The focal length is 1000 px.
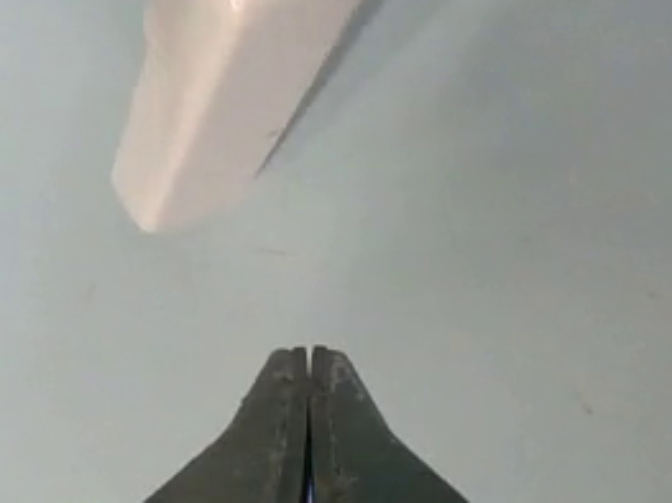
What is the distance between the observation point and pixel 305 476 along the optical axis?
3.77 inches

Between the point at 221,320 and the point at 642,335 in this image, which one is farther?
the point at 221,320

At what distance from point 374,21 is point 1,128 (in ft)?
0.387

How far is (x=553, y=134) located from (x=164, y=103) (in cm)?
8.1

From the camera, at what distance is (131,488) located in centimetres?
26.6

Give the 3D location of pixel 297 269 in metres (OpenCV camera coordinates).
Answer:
(-0.009, 0.004, 0.239)

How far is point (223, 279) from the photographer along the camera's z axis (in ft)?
0.815

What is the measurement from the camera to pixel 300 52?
0.559ft

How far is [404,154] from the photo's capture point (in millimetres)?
225

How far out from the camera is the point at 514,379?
0.708ft

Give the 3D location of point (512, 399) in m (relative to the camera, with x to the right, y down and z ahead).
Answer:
(0.038, 0.032, 0.216)

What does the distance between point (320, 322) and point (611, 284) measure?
0.068 m

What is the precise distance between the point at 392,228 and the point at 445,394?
3.9 centimetres

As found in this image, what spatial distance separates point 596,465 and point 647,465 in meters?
0.010

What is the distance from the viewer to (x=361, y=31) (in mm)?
228

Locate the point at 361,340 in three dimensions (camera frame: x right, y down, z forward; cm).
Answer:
(0.6, 2.1, 23.2)

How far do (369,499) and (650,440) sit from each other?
13.0 cm

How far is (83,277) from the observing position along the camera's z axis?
0.269 meters

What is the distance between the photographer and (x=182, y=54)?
0.564 ft
